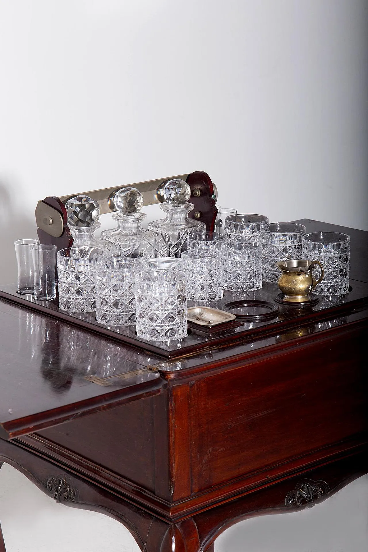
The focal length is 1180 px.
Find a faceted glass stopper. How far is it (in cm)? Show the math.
Position in the image: (82, 211)
Edge pixels: (66, 210), (99, 213)
Apparent size = √((99 - 66)² + (213 - 210)²) = 33 px
Physical size ≈ 5.9 cm
Distance = focal length × physical size / apparent size = 1180 × 5.9 / 33 = 211.0 cm
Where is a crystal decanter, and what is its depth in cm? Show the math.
Position in the image: (175, 220)
Edge pixels: (171, 256), (179, 179)
Apparent size = √((179 - 171)² + (256 - 179)²) = 77 px
Physical size ≈ 14.4 cm
Distance = focal length × physical size / apparent size = 1180 × 14.4 / 77 = 220.7 cm
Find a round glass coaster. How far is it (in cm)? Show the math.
Position in the image: (253, 310)
Edge pixels: (225, 307), (279, 312)
Apparent size = √((279 - 225)² + (312 - 307)²) = 54 px
Physical size ≈ 9.1 cm
Distance = focal length × physical size / apparent size = 1180 × 9.1 / 54 = 198.9 cm
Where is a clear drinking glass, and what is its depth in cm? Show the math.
Position in the image: (117, 287)
Edge pixels: (111, 325), (123, 251)
Apparent size = √((123 - 111)² + (325 - 251)²) = 75 px
Physical size ≈ 12.4 cm
Distance = focal length × physical size / apparent size = 1180 × 12.4 / 75 = 195.1 cm
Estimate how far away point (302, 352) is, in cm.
196.1
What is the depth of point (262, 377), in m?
1.912
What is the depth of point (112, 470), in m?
1.948
